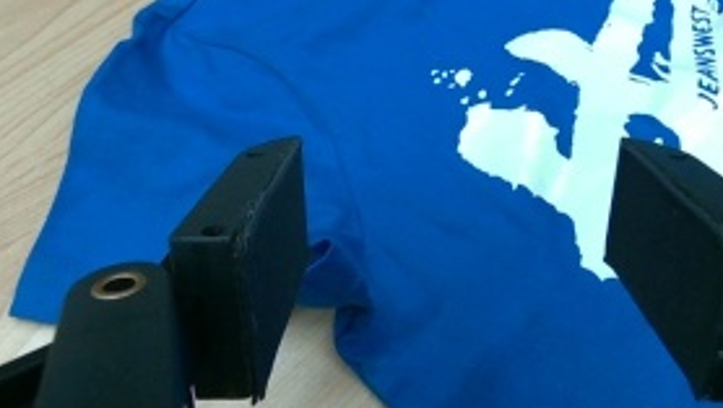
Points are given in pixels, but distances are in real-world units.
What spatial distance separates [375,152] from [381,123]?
0.040 feet

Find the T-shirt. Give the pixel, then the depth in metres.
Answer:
(422, 100), 0.201 metres

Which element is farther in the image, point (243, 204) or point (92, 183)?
point (92, 183)

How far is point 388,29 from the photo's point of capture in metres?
0.218

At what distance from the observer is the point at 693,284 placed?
0.078 meters

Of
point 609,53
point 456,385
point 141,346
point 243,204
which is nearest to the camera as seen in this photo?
point 141,346

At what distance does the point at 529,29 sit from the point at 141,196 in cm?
15.3

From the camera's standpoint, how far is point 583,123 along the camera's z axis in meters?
0.190

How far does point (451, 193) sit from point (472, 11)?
0.084 metres

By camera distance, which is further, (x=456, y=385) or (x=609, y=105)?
(x=609, y=105)

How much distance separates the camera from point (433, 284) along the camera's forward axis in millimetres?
168

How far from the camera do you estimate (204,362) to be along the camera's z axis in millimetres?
81

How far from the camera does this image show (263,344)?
3.33 inches

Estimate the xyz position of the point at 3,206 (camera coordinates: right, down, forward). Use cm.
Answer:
(-11.8, 0.1, 19.8)

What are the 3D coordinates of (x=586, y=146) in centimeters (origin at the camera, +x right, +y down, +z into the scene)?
(7.6, -1.9, 18.5)

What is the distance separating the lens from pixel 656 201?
88 mm

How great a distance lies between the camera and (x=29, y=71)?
0.228m
